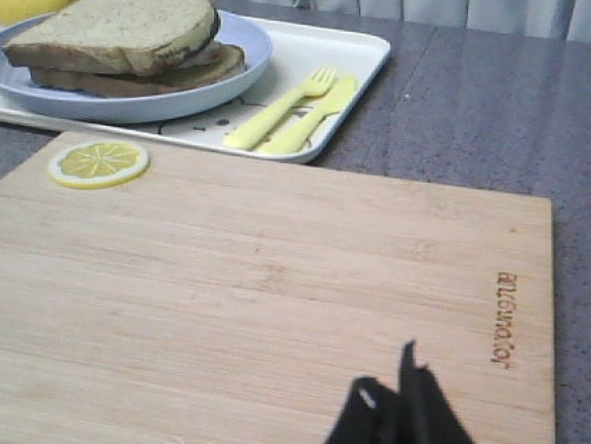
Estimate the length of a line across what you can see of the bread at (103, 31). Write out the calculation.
Physical size ≈ 14.6 cm
Edge pixels: (27, 30), (215, 34)
Size in pixels = √((215 - 27)² + (34 - 30)²) = 188 px
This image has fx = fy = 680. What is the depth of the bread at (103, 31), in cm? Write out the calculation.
Distance from the camera = focal length × physical size / size in pixels = 680 × 14.6 / 188 = 52.8 cm
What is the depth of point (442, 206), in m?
0.412
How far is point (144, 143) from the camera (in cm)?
45.8
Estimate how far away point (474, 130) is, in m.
0.545
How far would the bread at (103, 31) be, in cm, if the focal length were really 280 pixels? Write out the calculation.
Distance from the camera = focal length × physical size / size in pixels = 280 × 14.6 / 188 = 21.7 cm
